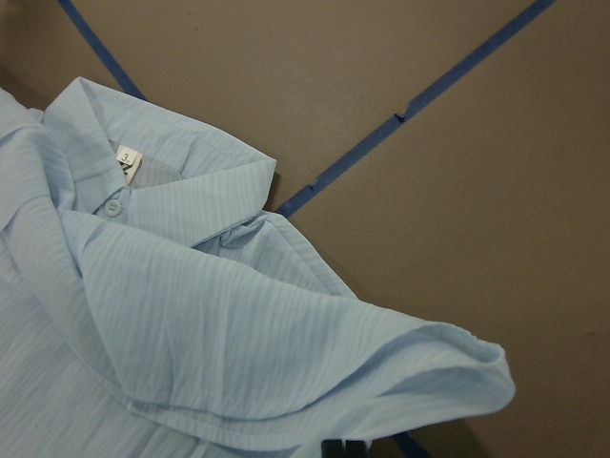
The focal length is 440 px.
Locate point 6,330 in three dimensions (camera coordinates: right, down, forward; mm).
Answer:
(-204, 70, 298)

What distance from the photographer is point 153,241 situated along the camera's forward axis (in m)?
0.271

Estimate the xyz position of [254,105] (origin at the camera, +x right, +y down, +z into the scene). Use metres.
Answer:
(-0.038, -0.090, 0.325)

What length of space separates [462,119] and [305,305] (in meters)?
0.158

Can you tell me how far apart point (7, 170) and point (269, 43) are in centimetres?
21.1

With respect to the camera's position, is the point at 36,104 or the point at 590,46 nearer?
the point at 590,46

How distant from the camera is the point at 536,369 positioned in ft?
0.730

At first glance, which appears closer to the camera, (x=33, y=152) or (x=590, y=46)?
(x=590, y=46)

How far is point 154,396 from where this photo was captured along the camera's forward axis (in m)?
0.246

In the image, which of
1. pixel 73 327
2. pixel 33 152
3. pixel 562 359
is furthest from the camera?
pixel 33 152

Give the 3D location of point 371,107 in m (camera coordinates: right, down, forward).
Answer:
(0.044, -0.082, 0.301)

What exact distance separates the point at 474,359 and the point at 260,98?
0.760 feet

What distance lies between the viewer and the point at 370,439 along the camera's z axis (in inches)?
6.99

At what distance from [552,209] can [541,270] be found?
37 millimetres

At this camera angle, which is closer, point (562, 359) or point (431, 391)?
point (431, 391)

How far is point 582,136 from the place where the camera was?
261 millimetres

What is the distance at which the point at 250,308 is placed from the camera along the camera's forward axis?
24.0cm

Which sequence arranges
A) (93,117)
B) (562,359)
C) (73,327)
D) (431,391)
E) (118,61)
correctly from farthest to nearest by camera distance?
(118,61)
(93,117)
(73,327)
(562,359)
(431,391)

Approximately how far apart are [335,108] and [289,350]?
169 millimetres

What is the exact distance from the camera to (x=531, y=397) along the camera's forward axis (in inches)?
8.60

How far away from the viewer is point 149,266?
263 mm

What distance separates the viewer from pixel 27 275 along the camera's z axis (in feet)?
0.929

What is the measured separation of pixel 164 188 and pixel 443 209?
7.40 inches
